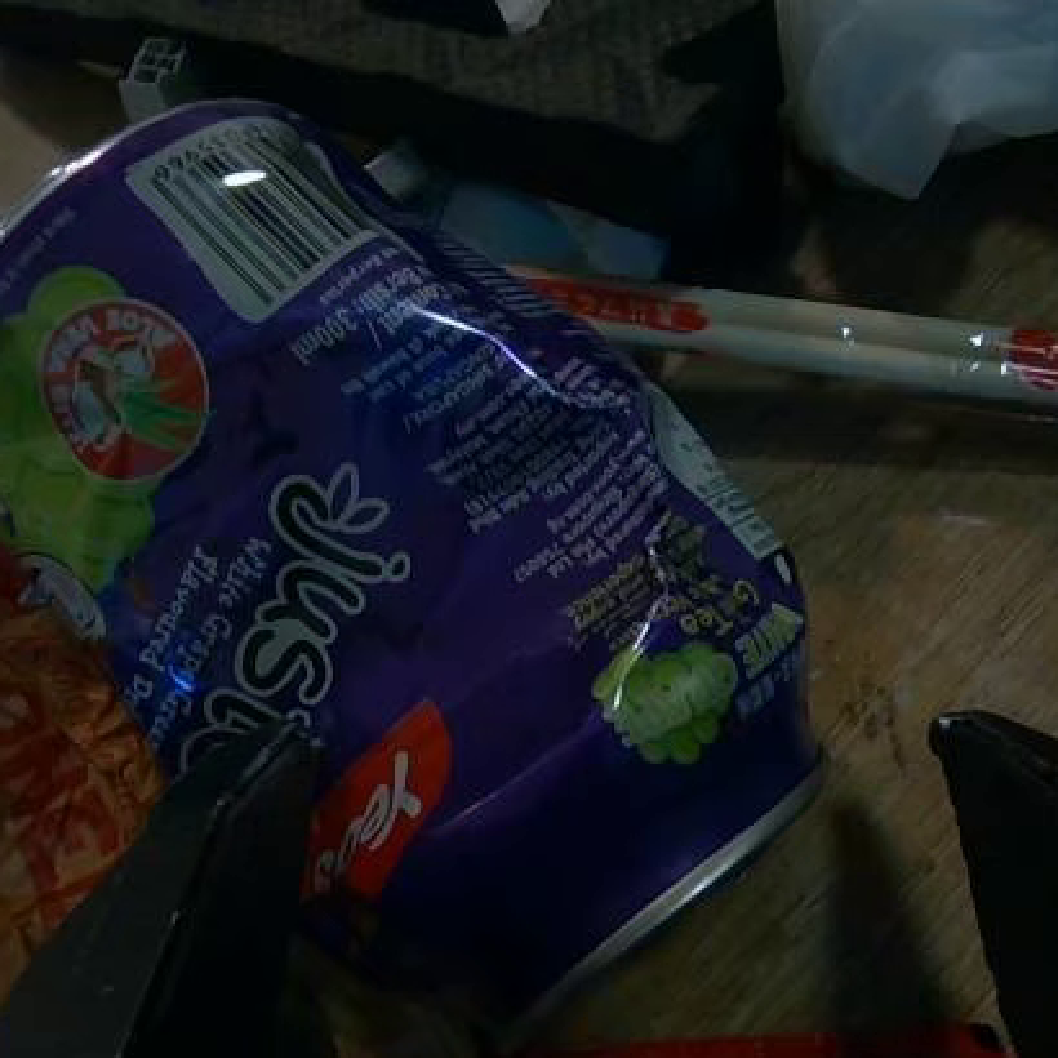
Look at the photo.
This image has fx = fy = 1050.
How much is the width of the purple can @ (367, 556)? In cm, please. No need to be exact. Number only.
=> 7
How far does the purple can @ (367, 556) extend at its longest? In cm, please. No need to be exact. Number only.
=> 10
Give me the depth of the purple can @ (367, 556). In cm, please. No need to be exact. Number only.
=> 11
